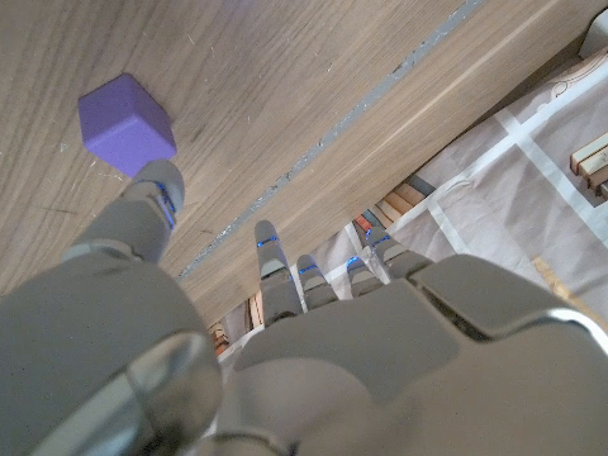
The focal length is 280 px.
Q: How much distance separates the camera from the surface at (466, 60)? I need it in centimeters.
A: 33.1cm
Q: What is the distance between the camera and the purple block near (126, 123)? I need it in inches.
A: 7.4in
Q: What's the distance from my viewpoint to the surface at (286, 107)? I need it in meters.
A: 0.282m
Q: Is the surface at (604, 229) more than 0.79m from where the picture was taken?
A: no
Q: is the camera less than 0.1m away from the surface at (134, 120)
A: no
